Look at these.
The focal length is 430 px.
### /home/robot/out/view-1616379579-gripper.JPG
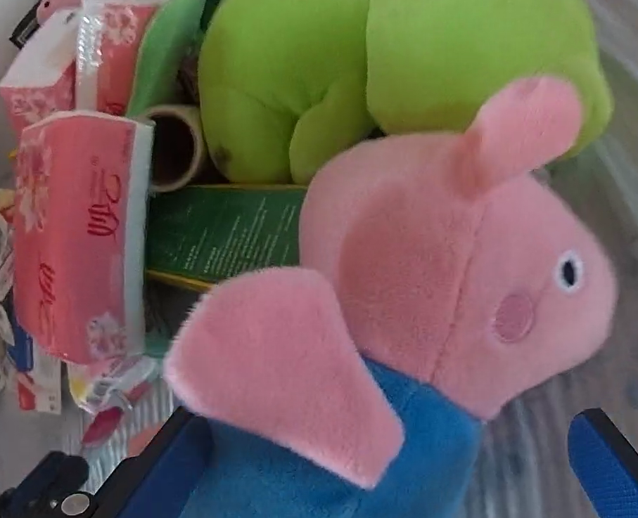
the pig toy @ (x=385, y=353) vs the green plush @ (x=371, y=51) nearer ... pig toy
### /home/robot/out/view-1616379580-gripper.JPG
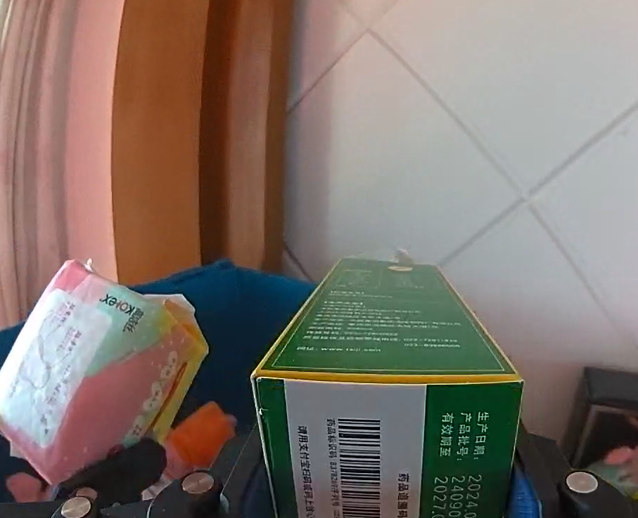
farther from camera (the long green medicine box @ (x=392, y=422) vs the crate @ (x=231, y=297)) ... crate
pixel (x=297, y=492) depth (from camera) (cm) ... 8.6
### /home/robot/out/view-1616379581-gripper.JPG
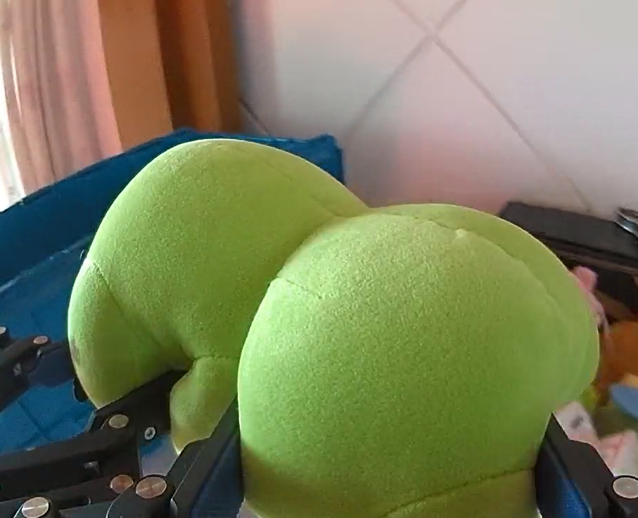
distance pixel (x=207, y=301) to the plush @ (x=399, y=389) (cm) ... 7.0
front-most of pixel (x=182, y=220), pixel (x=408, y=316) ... pixel (x=408, y=316)
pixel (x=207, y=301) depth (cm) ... 13.1
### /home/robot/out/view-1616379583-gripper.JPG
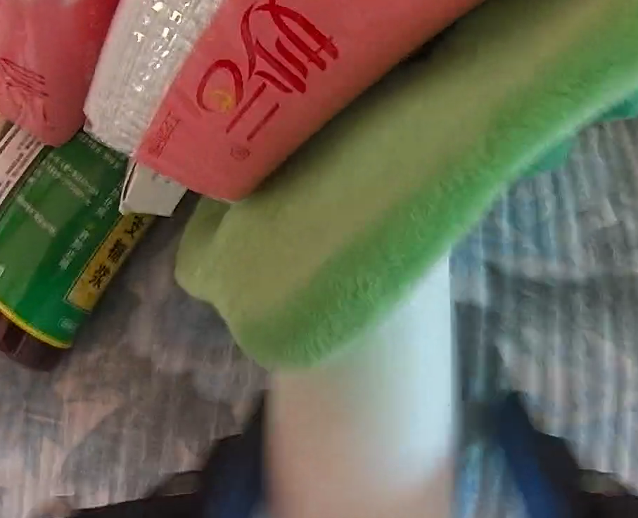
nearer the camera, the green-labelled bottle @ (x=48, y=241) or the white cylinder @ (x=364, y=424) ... white cylinder
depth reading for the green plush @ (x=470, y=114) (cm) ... 5.8
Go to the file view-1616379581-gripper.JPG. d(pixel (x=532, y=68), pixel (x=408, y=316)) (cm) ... 58.9
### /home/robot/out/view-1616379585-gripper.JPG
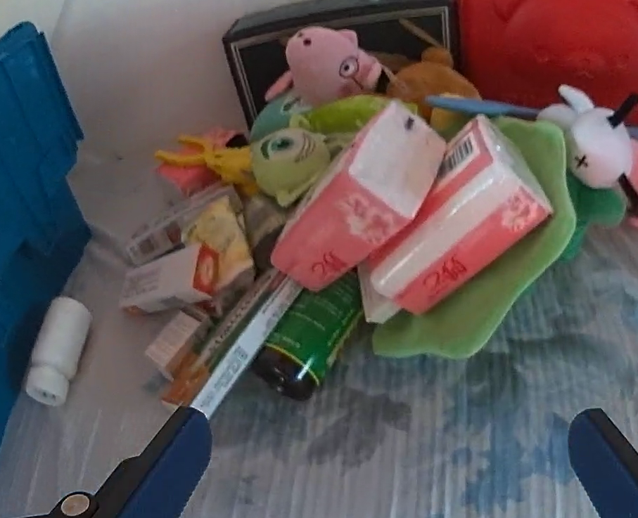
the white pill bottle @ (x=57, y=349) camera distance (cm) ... 36.0
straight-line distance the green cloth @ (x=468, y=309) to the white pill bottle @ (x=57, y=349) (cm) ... 36.9
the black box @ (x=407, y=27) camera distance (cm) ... 45.4
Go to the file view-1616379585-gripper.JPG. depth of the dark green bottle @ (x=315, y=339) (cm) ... 30.6
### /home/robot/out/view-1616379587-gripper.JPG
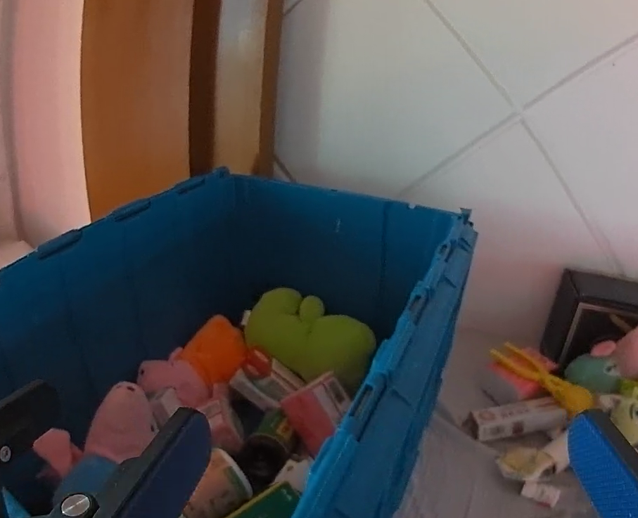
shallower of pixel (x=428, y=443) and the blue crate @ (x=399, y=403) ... blue crate @ (x=399, y=403)
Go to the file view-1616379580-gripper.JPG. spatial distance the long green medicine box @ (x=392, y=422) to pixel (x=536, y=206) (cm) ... 63.4
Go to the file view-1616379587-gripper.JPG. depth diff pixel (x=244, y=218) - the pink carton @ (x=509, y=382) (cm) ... 10.1
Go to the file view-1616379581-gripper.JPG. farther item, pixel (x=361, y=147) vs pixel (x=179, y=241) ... pixel (x=361, y=147)
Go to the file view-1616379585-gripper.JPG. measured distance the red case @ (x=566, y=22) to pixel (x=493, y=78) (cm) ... 11.8
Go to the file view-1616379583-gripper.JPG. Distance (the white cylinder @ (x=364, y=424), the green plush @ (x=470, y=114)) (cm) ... 6.4
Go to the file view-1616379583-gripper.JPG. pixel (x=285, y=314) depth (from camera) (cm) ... 8.0
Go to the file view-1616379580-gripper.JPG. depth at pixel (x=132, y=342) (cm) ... 14.4
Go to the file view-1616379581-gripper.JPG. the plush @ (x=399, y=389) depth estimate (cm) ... 8.5
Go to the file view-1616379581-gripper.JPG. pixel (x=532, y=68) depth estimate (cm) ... 52.4
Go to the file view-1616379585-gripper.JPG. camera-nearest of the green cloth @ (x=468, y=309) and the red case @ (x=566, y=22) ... green cloth
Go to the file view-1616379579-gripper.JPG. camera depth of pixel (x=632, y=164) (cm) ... 15.9
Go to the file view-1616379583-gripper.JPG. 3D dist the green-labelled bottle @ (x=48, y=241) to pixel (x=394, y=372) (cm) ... 11.8
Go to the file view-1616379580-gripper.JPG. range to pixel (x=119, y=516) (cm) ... 7.0
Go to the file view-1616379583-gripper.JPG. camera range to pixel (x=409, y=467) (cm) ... 8.5
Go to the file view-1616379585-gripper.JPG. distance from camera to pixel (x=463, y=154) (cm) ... 25.0
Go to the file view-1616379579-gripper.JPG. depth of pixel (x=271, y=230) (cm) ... 17.6
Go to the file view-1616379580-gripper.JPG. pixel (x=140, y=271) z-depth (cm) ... 89.1
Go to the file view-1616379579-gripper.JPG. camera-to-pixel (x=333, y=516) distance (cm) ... 9.1
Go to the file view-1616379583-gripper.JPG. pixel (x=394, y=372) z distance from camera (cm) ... 9.0
